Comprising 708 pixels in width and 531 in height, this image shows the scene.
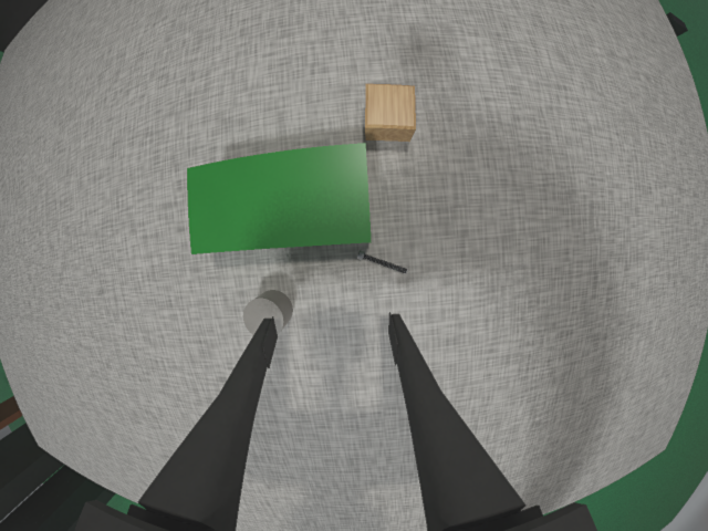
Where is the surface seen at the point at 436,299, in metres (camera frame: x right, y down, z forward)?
(0.054, 0.022, 0.187)

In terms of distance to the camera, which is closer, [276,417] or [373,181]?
[373,181]

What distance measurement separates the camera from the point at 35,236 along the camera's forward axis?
200 mm

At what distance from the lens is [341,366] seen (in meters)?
0.196

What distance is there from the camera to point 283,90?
0.564ft

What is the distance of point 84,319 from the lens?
0.207 meters

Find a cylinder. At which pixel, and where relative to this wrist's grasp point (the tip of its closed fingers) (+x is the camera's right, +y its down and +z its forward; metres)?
[268, 308], offset (-0.039, -0.006, 0.018)

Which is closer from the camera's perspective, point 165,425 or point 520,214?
point 520,214

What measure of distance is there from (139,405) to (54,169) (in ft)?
0.891

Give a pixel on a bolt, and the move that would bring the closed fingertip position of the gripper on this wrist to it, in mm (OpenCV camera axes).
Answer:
(382,262), offset (29, -33, 29)

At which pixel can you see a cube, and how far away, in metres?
(389,112), 0.145 metres

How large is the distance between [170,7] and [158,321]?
29.4 centimetres

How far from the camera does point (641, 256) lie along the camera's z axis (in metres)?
0.173

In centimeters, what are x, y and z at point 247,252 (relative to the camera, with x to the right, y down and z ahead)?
(-7.2, -0.9, 18.8)

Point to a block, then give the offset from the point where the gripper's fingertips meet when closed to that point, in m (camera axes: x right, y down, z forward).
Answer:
(280,200), offset (-0.026, -0.064, -0.008)

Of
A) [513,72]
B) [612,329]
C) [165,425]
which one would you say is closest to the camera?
[513,72]

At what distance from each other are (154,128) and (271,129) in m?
0.107

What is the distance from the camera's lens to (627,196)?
16.7 cm

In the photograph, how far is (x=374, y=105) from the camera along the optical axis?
0.145 m

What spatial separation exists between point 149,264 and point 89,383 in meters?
0.199

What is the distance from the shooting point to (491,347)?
18.9 centimetres
